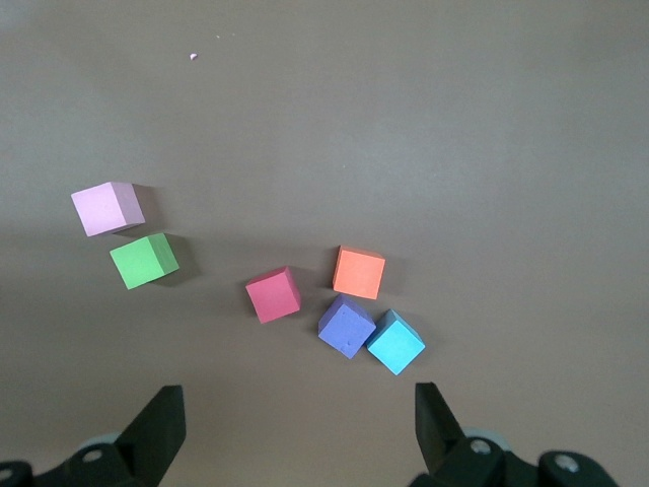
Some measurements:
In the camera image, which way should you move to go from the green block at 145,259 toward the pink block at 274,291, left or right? Right.
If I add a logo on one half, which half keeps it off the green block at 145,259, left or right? Right.
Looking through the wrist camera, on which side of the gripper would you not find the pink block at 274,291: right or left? Right.
